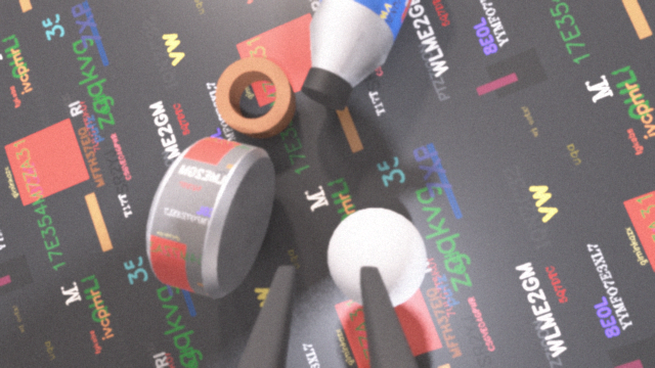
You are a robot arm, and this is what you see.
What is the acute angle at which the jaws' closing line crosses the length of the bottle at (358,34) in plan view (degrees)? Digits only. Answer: 66
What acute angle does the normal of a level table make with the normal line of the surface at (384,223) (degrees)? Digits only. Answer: 51
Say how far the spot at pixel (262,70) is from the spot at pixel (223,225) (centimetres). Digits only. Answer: 11.3
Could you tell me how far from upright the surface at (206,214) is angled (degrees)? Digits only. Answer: 83
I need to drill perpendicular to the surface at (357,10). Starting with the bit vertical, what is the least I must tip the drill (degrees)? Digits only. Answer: 7
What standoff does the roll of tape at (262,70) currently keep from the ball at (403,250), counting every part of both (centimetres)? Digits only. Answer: 7.5
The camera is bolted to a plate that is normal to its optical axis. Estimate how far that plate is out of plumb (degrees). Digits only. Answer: 84
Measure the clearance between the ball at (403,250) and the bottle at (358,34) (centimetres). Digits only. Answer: 6.3
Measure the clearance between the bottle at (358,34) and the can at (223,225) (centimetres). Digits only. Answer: 4.4
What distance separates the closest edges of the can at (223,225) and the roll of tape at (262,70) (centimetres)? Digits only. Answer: 1.4
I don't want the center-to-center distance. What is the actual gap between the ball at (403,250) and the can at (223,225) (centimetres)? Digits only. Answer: 4.5
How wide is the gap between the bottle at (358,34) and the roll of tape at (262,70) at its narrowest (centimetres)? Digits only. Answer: 0.9
